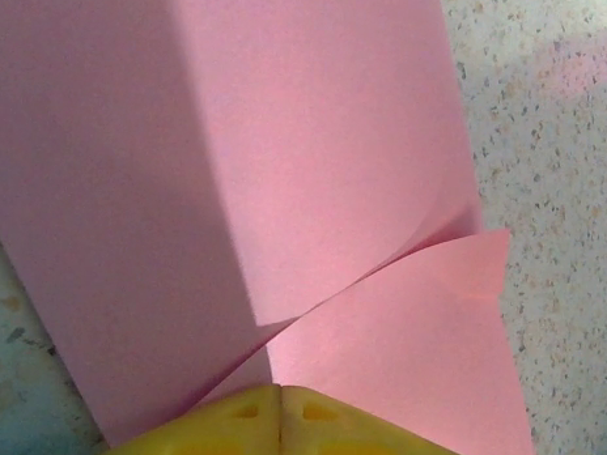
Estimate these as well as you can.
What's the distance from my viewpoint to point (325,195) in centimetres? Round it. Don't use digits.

Ten centimetres.

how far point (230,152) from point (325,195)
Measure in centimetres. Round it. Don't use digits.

Two centimetres.

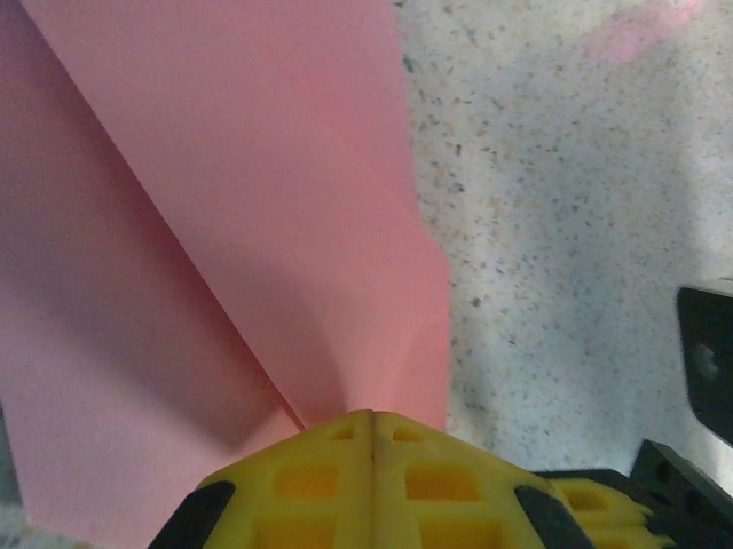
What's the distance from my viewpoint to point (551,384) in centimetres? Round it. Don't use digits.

Seventeen centimetres.

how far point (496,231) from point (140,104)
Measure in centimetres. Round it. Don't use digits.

Eleven centimetres.

